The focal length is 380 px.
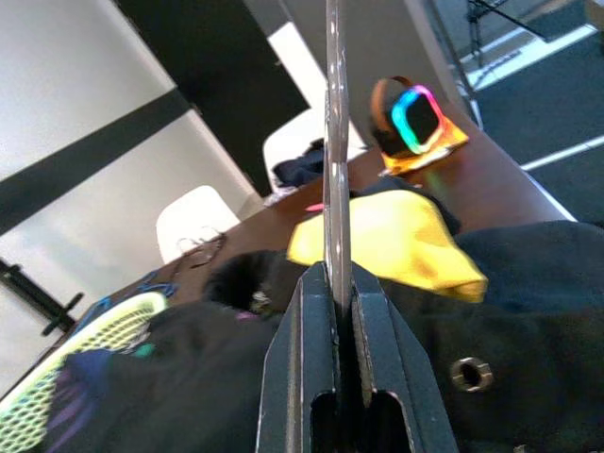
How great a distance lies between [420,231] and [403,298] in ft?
0.139

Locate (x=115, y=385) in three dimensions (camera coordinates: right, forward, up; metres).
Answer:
(-0.105, 0.227, -0.093)

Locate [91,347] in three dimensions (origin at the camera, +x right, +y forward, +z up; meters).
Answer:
(-0.287, 0.543, -0.172)

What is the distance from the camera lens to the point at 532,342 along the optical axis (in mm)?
136

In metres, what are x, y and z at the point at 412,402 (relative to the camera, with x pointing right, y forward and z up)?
(0.019, 0.064, -0.029)

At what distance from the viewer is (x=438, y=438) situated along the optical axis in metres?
0.060

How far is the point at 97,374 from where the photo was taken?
0.246 meters

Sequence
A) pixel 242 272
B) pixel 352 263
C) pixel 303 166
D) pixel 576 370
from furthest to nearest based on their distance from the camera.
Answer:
pixel 303 166, pixel 242 272, pixel 576 370, pixel 352 263

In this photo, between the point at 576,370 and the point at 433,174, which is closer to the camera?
the point at 576,370

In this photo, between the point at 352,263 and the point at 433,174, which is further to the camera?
the point at 433,174

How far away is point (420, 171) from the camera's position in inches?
20.88

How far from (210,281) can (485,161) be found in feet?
1.120

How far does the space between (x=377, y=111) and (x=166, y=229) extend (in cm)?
74.4

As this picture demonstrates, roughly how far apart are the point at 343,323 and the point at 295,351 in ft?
0.053

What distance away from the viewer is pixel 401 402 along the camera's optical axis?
2.46 inches

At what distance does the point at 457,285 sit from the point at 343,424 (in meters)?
0.151

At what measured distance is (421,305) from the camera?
0.595 ft

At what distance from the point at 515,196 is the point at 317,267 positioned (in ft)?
1.112

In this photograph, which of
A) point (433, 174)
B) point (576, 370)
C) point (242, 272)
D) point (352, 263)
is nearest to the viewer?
point (352, 263)

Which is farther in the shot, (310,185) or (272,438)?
(310,185)

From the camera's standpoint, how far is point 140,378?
0.217 metres

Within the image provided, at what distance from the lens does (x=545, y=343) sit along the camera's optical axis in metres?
0.135

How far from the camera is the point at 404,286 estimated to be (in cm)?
19.3
